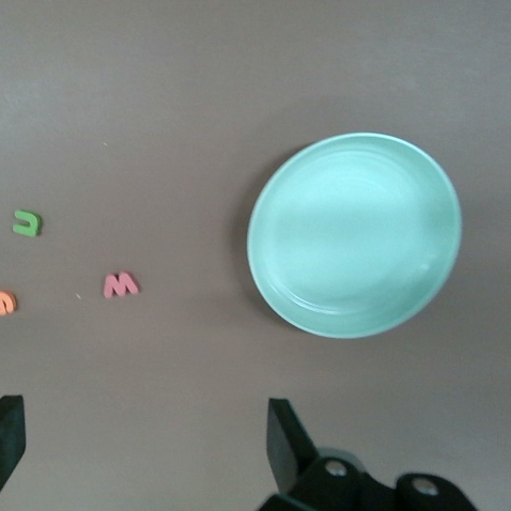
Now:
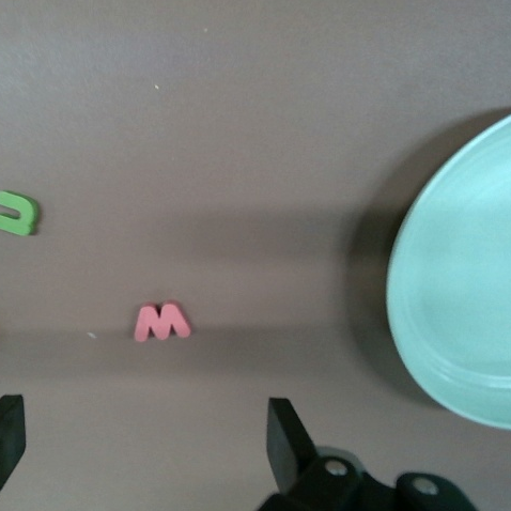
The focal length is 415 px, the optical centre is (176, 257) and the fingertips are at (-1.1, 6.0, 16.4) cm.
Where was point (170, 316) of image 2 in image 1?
[125, 281]
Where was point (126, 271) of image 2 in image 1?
[96, 254]
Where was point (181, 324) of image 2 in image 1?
[132, 285]
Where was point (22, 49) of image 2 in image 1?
[25, 127]
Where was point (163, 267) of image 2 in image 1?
[118, 250]
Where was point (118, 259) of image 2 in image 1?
[90, 247]
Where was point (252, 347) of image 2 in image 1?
[178, 298]
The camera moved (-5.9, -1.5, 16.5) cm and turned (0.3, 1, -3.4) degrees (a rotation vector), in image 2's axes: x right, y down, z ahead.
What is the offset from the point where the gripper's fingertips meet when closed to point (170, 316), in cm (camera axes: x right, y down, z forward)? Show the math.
In image 1: (125, 281)
Lens distortion: small
Without the rotation = (125, 281) rotated by (-0.3, -1, 3.4) degrees = (116, 280)
Parallax in x = 116 - 170 = -54 px
Pixels from centre = 116 - 176 = -60 px
Depth = (focal length · move right - pixels from centre · move ahead) / parallax = (415 · (-5.9) - (-60) · 16.5) / (-54) = (-2448.5 - (-990)) / (-54) = -1458.5 / (-54) = 27.0 cm
Right of the camera = (x - centre x) · depth / focal length = (170 - 176) · 27.0 / 415 = -0.4 cm
Down from the camera = (y - centre y) · depth / focal length = (316 - 257) · 27.0 / 415 = 3.8 cm
From the fingertips = (right, down, depth) - fingertips = (-0.4, 3.8, 27.0) - (-1.1, 6.0, 16.4) = (0.7, -2.2, 10.6) cm
Between the fingers? no
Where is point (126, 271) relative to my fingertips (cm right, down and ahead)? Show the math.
In image 1: (96, 254)
Lens distortion: small
Without the rotation = (96, 254) rotated by (-0.3, -1, 3.4) degrees = (89, 251)
Parallax in x = 89 - 126 = -37 px
Pixels from centre = 89 - 176 = -87 px
Depth = (focal length · move right - pixels from centre · move ahead) / parallax = (415 · (-5.9) - (-87) · 16.5) / (-37) = (-2448.5 - (-1435.5)) / (-37) = -1013 / (-37) = 27.4 cm
Right of the camera = (x - centre x) · depth / focal length = (126 - 176) · 27.4 / 415 = -3.3 cm
Down from the camera = (y - centre y) · depth / focal length = (271 - 257) · 27.4 / 415 = 0.9 cm
From the fingertips = (right, down, depth) - fingertips = (-3.3, 0.9, 27.4) - (-1.1, 6.0, 16.4) = (-2.2, -5.1, 11.0) cm
Between the fingers? no
